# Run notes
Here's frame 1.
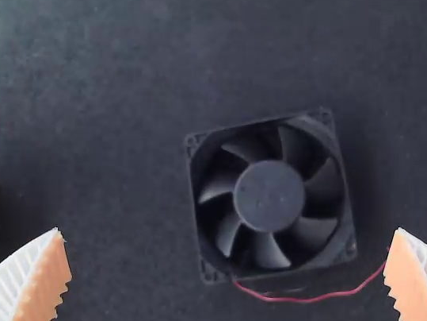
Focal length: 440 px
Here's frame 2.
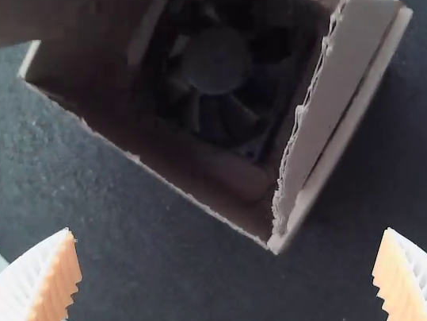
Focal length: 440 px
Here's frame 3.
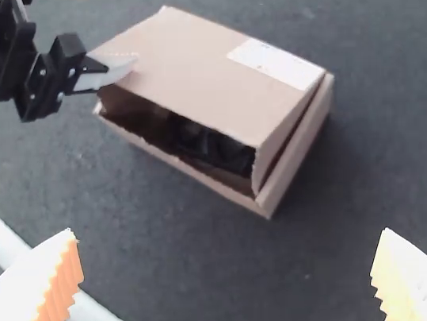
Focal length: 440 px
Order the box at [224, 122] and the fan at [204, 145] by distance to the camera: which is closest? the box
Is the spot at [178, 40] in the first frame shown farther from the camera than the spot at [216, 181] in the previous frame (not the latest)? yes
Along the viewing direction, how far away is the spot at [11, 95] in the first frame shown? 13.7 inches
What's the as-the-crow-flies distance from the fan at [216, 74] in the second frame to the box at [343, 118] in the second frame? 4.0 inches
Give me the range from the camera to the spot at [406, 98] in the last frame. 16.6 inches
